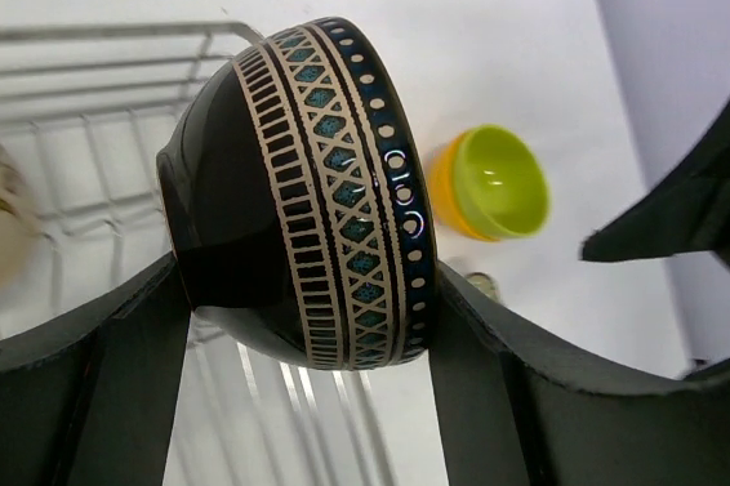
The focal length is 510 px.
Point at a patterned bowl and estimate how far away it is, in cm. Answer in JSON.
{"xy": [293, 191], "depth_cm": 10.9}
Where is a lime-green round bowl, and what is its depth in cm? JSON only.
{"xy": [499, 184], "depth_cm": 51.0}
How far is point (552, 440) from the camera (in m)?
0.061
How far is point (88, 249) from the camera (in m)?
0.344
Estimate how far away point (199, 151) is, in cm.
12.5
